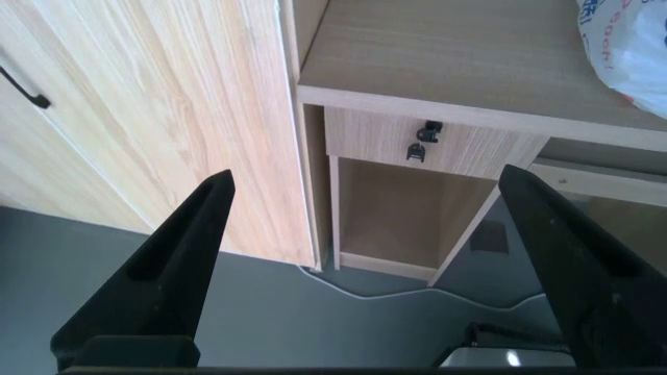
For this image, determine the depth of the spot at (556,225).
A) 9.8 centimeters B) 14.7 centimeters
A) 9.8 centimeters
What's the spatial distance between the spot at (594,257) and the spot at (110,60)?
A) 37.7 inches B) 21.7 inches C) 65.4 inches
B) 21.7 inches
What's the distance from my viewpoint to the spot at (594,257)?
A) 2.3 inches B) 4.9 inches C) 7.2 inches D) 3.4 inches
D) 3.4 inches
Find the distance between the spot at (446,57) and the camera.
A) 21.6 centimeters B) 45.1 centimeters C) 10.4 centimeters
B) 45.1 centimeters
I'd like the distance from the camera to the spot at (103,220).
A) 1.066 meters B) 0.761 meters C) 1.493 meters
A) 1.066 meters
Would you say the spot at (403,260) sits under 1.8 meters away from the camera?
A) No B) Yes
B) Yes
